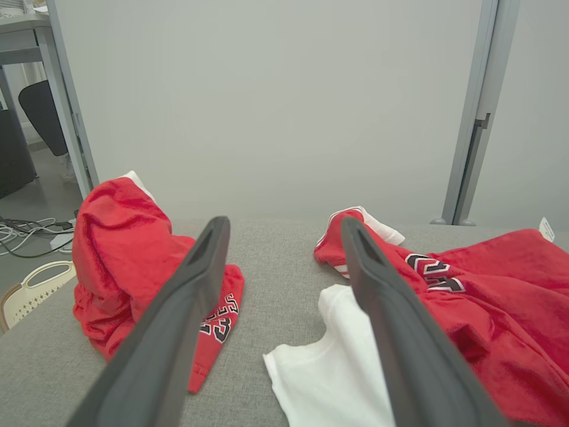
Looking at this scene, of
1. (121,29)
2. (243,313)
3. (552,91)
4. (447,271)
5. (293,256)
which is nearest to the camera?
(447,271)

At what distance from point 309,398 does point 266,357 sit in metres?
0.05

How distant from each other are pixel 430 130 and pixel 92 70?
87.1 centimetres

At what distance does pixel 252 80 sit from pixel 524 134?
0.64m

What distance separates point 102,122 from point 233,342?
817 millimetres

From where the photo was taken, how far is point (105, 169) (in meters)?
0.89

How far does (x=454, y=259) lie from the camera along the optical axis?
319 millimetres

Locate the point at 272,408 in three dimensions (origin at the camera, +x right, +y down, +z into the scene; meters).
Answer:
(-0.008, 0.139, 0.209)

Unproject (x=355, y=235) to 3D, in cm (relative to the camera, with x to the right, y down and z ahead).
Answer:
(2.3, 0.7, 9.4)

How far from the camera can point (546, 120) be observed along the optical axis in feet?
1.97

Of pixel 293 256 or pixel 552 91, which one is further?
pixel 552 91

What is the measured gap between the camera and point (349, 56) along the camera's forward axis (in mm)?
630

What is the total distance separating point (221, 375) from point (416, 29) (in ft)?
2.30

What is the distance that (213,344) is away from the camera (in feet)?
0.79

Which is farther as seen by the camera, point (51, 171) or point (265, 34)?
point (51, 171)

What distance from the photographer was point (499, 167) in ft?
2.18

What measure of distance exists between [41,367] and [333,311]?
25.5cm

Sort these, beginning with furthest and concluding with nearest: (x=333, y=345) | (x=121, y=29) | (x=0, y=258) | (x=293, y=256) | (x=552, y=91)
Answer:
1. (x=0, y=258)
2. (x=121, y=29)
3. (x=552, y=91)
4. (x=293, y=256)
5. (x=333, y=345)

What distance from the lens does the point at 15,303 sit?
2.102 ft

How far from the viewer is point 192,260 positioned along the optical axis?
0.08 meters

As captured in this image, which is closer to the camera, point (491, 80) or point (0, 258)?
point (491, 80)

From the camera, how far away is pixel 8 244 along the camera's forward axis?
3.887 feet

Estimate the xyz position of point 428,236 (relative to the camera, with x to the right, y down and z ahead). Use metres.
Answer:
(0.209, 0.034, 0.417)
